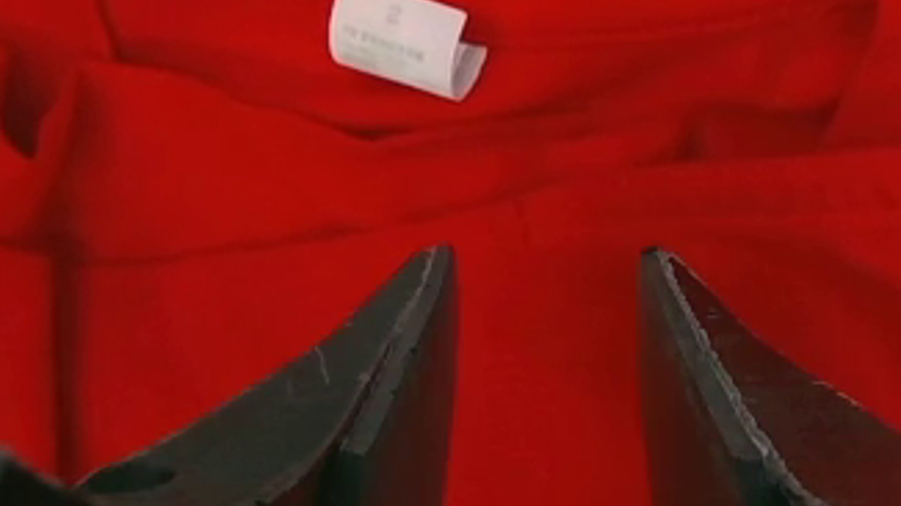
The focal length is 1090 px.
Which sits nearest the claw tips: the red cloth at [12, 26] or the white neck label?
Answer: white neck label
